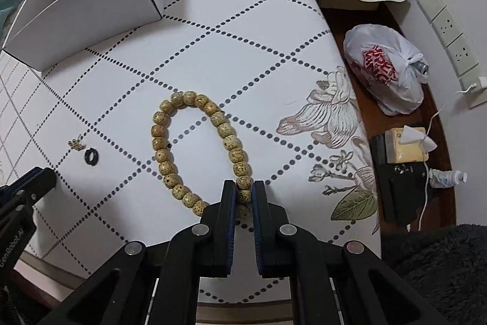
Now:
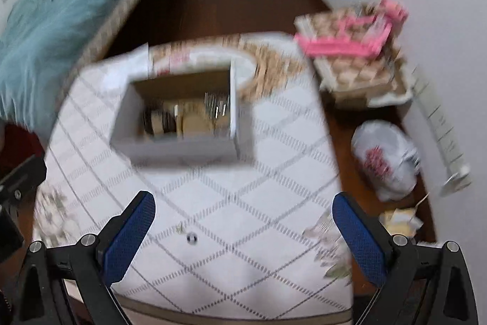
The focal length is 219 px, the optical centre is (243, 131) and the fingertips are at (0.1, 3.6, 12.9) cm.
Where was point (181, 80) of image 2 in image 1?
out of view
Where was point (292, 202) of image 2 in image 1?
[250, 72]
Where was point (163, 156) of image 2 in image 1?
[70, 48]
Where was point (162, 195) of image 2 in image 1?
[64, 100]
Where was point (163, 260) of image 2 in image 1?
[63, 199]
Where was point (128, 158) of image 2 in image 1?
[38, 71]
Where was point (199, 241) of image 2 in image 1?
[102, 159]
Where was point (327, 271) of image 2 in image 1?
[338, 205]
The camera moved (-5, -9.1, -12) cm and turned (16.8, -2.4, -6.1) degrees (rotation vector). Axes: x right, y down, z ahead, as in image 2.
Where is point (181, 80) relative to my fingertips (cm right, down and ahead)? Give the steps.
Match in image 1: out of view, so can't triangulate
Depth ≈ 33.4 cm
Right of the camera ≈ -10.0 cm
Down from the camera ≈ -8.2 cm
Offset = (right, down, depth) − fingertips = (-10.0, -8.2, 33.4) − (0.1, 3.6, 12.9) = (-10.1, -11.8, 20.5) cm
Between the fingers? no
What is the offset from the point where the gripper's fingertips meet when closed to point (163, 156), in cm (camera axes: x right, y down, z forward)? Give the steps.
Match in image 1: (70, 48)
Lens distortion: too large to triangulate
Depth ≈ 30.2 cm
Right of the camera ≈ -11.5 cm
Down from the camera ≈ 3.5 cm
Offset = (right, down, depth) − fingertips = (-11.5, 3.5, 30.2) − (0.1, 3.6, 12.9) = (-11.6, -0.1, 17.3) cm
Between the fingers? no
